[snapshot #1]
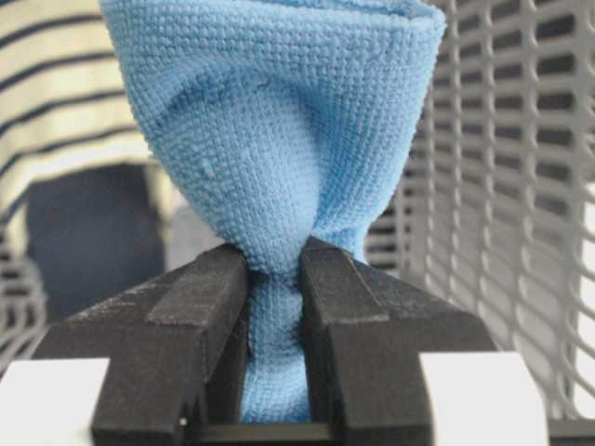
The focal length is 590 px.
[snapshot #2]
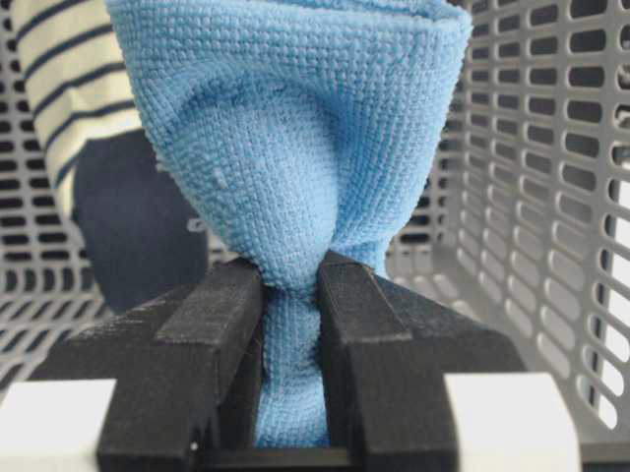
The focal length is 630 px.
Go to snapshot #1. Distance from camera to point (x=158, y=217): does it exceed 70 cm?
Nope.
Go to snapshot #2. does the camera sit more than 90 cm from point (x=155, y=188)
Nope.
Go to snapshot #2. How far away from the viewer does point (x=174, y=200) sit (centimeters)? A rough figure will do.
About 38 cm.
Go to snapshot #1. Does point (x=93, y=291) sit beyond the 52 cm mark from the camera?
Nope.
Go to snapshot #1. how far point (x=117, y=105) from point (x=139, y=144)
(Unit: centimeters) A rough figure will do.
I'd say 2 cm.
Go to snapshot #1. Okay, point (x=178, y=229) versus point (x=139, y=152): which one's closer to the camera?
The closer one is point (x=139, y=152).
